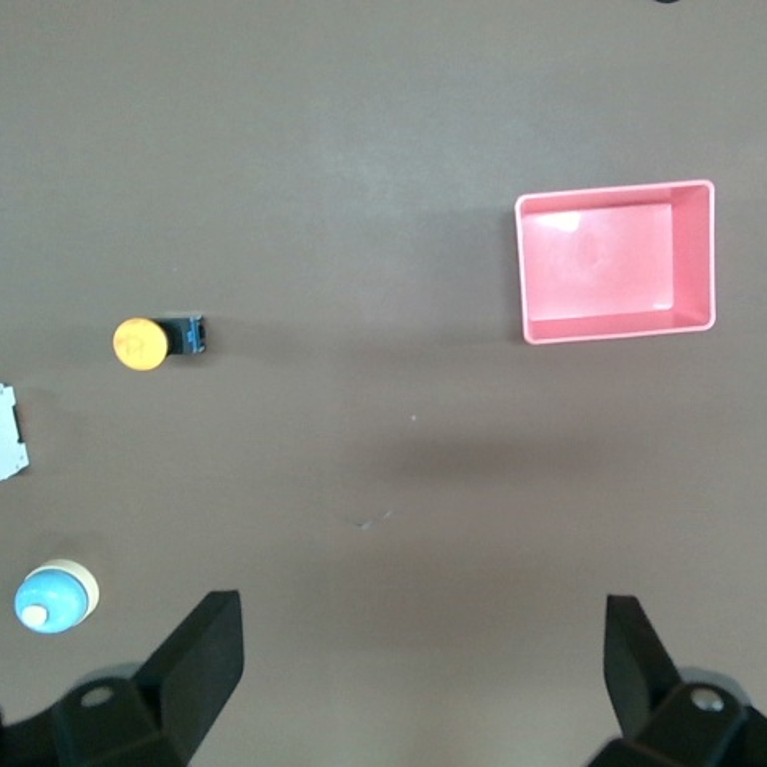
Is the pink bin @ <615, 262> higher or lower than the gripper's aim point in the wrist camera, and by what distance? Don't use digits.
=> up by one hundred twenty-one millimetres
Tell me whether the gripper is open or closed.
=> The gripper is open, with its two fingers spread wide apart.
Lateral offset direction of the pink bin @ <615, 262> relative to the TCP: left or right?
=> right
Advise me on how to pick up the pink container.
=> Grip it by one of its side walls near the rim and lift it slowly, keeping it level.
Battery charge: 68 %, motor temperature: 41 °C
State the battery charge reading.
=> The battery charge is 68 %.
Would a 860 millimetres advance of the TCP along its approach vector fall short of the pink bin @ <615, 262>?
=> nope
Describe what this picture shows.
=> A gripper's two black fingers are over a plain grey-brown surface with a pink rectangular bin, an object with a round yellow top, a blue and white rounded object and a pale object cut off at the left edge.
